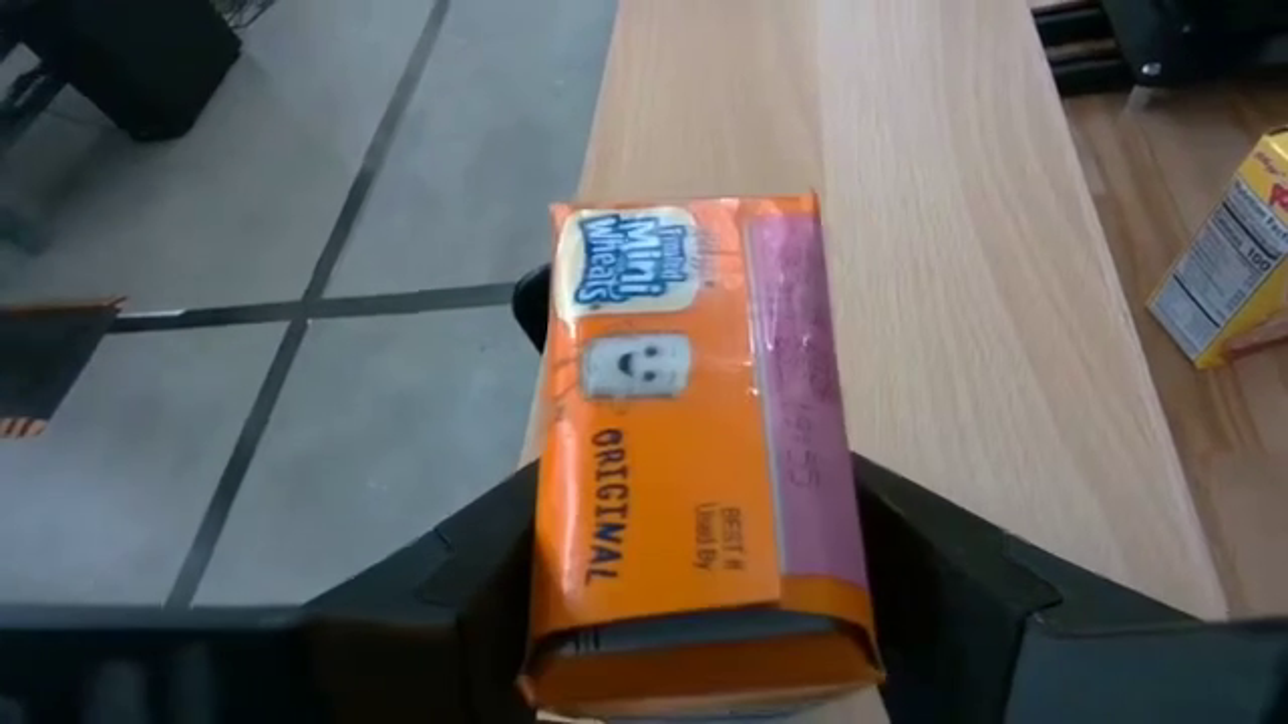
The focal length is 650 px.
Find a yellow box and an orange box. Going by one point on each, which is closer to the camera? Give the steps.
Yellow box: pixel (1218, 302), depth ≈ 29.5 cm
Orange box: pixel (705, 604), depth ≈ 6.9 cm
Compare the depths: 6.9 < 29.5
Closer: orange box
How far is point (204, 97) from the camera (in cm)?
276.1
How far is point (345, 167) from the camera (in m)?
2.229
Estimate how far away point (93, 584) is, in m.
1.549
